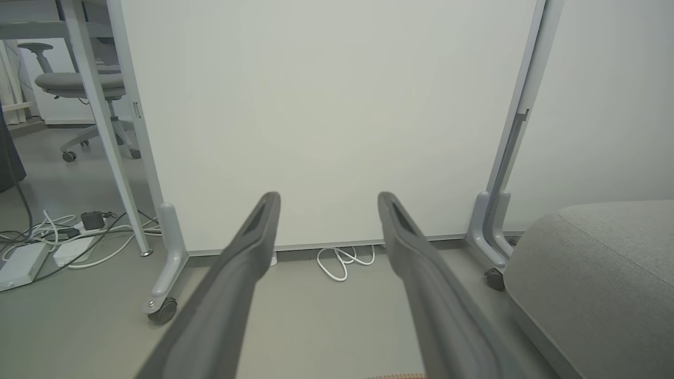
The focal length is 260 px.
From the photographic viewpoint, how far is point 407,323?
648mm

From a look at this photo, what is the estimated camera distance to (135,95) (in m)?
0.580

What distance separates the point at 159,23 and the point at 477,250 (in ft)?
3.478

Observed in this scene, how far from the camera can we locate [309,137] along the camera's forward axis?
675mm

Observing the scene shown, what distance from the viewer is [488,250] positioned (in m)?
0.809

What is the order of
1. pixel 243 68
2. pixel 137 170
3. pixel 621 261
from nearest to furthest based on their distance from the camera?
pixel 621 261
pixel 243 68
pixel 137 170

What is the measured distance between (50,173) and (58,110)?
136.1cm

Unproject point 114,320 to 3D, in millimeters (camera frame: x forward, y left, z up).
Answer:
(626, 569, -359)

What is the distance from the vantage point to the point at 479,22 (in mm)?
612

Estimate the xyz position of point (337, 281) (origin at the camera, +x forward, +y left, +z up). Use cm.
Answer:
(77.7, -0.2, -30.4)

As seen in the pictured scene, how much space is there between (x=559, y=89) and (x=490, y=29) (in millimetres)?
294

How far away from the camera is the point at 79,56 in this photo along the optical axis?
2.132 ft

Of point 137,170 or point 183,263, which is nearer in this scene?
point 183,263

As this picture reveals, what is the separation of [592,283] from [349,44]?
664 mm

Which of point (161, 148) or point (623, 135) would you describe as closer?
point (161, 148)

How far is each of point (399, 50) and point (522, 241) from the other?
0.534 metres

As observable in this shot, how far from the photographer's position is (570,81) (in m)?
0.701

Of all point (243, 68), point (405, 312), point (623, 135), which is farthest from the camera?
point (623, 135)

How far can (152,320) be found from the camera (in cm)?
62.0

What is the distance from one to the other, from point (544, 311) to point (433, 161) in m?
0.430

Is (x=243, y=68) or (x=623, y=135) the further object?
(x=623, y=135)

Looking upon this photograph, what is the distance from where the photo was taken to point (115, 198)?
1218 millimetres

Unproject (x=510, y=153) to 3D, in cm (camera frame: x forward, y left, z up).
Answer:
(77.5, -53.1, 8.4)
